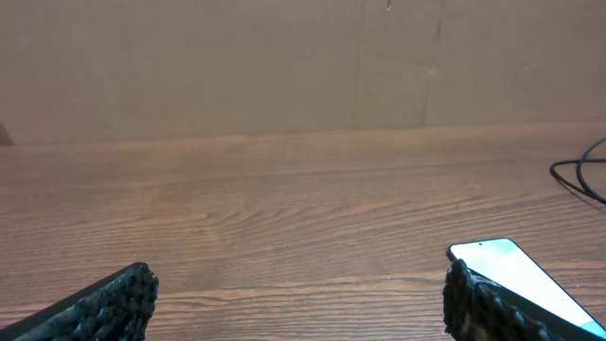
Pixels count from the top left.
The distance between the lens and the brown cardboard wall at column 284, row 65 is 56.6 centimetres.
Pixel column 19, row 106 sits 56.3 centimetres from the camera.
The camera sees pixel column 15, row 219 at a depth of 39.9 centimetres.
The distance separating the brown cardboard wall at column 284, row 65 and pixel column 129, row 65 is roughly 27.7 centimetres.
Going straight from pixel column 389, row 17 to pixel column 23, row 219 covers 63.4 centimetres.
Pixel column 389, row 17 has a depth from the camera of 54.1 centimetres.
From the viewpoint of this photo, pixel column 23, row 219 is 39.8 centimetres away.
